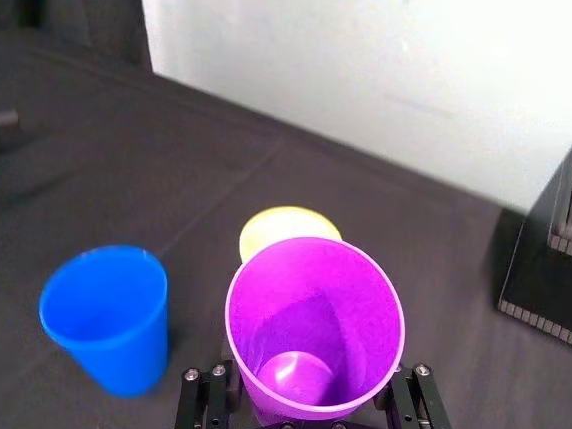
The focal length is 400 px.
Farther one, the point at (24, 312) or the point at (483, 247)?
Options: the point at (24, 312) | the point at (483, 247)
the point at (483, 247)
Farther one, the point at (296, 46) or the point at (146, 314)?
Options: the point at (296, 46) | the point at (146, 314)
the point at (296, 46)
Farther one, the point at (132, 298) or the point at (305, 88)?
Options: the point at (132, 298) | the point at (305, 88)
the point at (305, 88)
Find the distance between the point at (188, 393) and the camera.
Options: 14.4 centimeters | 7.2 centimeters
14.4 centimeters
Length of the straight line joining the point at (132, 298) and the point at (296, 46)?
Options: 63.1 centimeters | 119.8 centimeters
63.1 centimeters
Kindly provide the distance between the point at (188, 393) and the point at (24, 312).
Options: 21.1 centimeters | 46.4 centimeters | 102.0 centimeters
21.1 centimeters
